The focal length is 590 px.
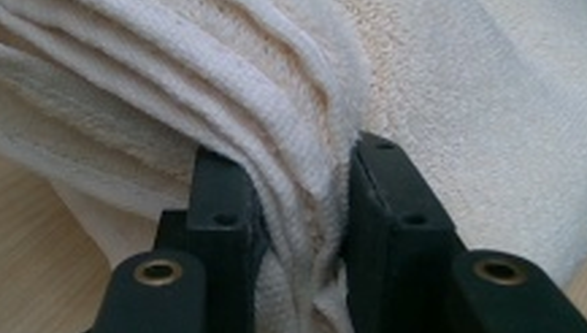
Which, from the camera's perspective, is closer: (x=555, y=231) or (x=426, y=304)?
(x=426, y=304)

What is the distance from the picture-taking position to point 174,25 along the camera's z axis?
8.5 centimetres

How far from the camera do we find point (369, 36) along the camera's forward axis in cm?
10.8

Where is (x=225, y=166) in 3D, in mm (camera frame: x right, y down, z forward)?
(-11, 0, 90)

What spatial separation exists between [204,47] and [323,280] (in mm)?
42

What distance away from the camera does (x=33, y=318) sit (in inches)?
7.16

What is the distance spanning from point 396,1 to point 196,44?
44 mm

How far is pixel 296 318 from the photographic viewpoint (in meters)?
0.095

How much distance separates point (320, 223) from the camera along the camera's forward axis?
3.75 inches

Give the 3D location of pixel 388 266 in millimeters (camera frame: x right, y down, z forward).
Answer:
(12, 13, 78)

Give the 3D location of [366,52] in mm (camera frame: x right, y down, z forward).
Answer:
(13, -21, 107)

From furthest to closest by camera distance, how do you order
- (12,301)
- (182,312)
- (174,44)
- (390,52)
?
1. (12,301)
2. (390,52)
3. (174,44)
4. (182,312)

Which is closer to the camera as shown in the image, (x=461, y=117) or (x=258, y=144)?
(x=258, y=144)

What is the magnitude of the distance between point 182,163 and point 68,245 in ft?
0.389

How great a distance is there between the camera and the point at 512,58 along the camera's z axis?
0.439ft

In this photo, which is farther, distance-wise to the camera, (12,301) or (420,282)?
(12,301)

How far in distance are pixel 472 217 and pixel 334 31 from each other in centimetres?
4.5

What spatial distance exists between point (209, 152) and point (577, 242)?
0.085m

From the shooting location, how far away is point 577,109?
147 millimetres

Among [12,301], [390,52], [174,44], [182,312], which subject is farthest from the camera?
[12,301]

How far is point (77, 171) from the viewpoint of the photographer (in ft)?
0.353

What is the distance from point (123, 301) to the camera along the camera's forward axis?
0.203 ft

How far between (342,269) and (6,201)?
152 millimetres
